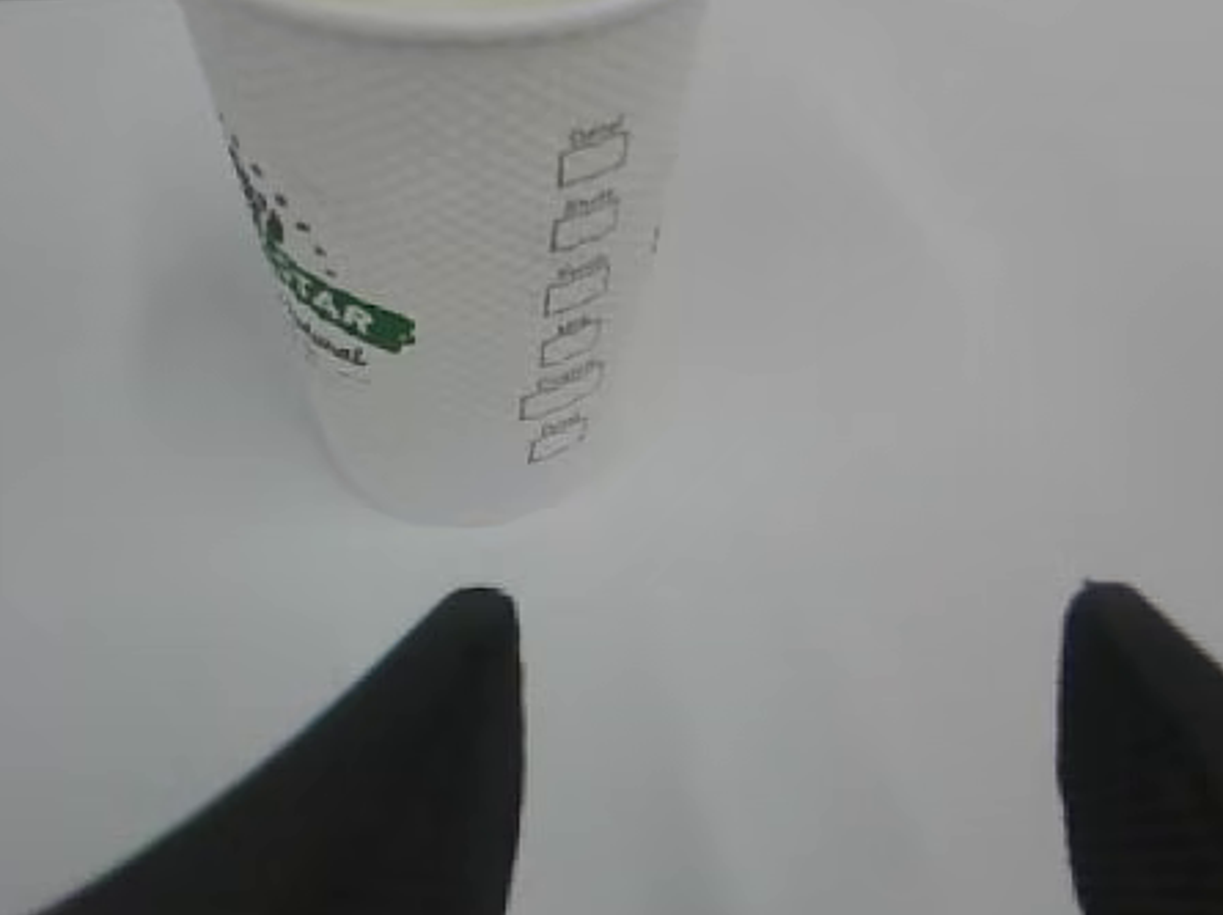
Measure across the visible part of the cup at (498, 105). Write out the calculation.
True size ≈ 7.3 cm
Opposite edges: (243, 197), (699, 34)
Apparent size = √((699 − 243)² + (197 − 34)²) = 484 px
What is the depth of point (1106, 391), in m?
0.30
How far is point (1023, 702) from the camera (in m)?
0.24
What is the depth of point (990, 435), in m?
0.29
